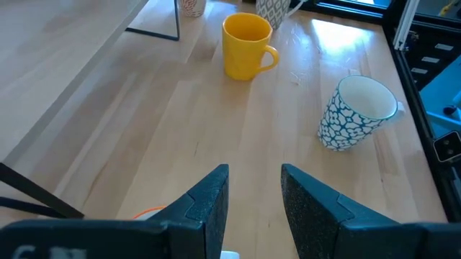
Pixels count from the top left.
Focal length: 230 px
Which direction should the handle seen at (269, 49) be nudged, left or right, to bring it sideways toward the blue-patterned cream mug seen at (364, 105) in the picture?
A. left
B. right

B

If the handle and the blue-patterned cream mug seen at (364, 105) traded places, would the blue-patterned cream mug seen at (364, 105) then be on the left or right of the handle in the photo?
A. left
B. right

A

